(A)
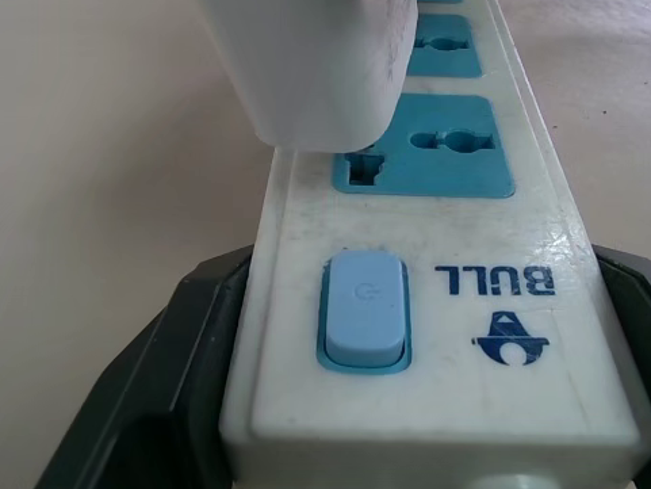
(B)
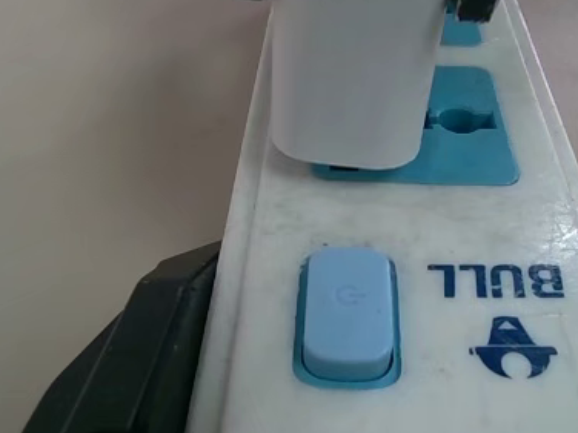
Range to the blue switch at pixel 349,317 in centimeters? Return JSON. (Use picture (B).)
{"result_cm": 7}
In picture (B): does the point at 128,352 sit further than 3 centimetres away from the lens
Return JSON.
{"result": true}
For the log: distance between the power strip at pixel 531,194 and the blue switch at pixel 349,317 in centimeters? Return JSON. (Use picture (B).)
{"result_cm": 4}
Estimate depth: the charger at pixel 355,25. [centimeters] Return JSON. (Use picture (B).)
{"result_cm": 8}
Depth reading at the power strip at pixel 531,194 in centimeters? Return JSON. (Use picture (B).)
{"result_cm": 9}
